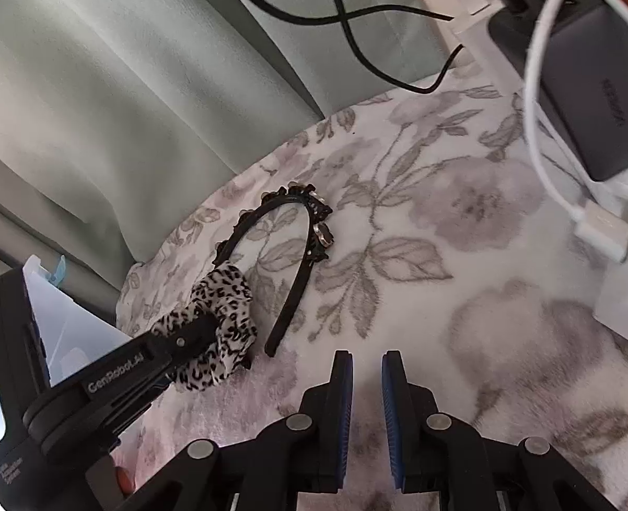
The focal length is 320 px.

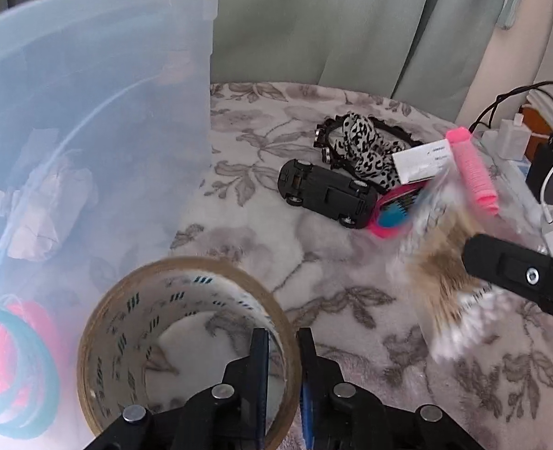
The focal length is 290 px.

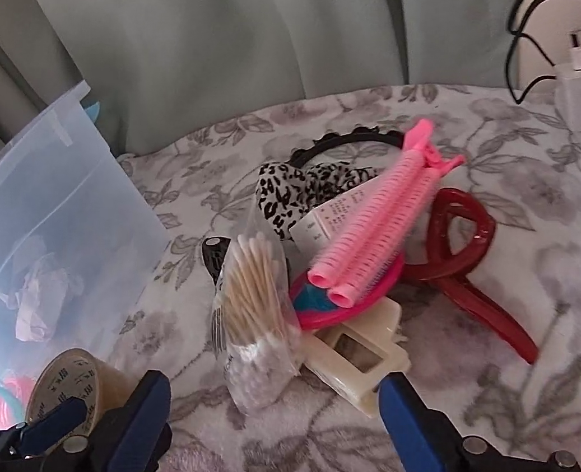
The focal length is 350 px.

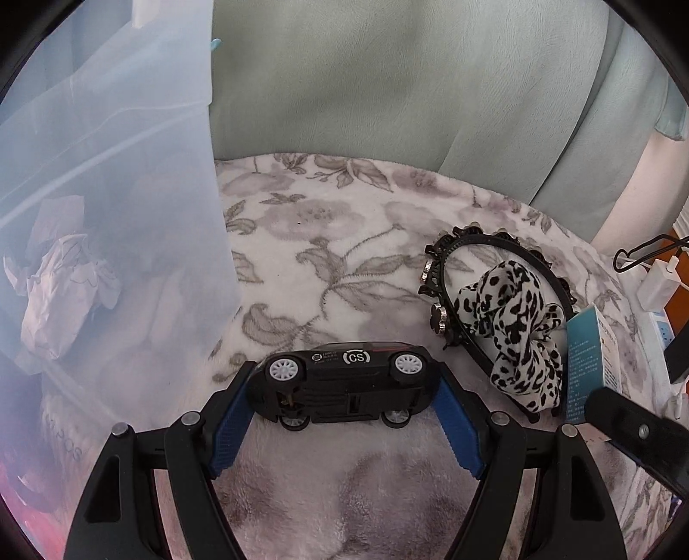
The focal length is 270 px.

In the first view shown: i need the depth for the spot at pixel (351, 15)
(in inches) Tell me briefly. Roughly 4.7 inches from the viewpoint.
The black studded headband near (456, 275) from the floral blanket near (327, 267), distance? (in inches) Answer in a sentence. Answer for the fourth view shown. That's roughly 3.3 inches.
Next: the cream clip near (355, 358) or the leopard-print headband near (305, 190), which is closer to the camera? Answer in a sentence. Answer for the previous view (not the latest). The cream clip is nearer.
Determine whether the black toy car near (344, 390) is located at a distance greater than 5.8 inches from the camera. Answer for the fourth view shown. no
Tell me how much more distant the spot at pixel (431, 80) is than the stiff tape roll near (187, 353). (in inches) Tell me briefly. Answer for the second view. Around 7.6 inches, I think.
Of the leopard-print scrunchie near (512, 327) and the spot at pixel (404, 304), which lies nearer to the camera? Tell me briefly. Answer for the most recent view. The leopard-print scrunchie near (512, 327), it seems.
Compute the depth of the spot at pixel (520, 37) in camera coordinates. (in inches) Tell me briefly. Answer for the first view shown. Close to 2.6 inches.
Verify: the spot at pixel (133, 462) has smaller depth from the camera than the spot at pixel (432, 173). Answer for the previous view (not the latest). yes
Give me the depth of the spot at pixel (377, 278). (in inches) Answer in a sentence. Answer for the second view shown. It's about 7.0 inches away.
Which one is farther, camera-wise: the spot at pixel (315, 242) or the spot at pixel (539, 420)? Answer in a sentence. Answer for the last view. It would be the spot at pixel (315, 242).
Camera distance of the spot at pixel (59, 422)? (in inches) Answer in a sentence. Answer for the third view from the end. That's 3.9 inches.
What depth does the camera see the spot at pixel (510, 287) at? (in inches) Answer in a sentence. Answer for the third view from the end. I'd say 3.3 inches.
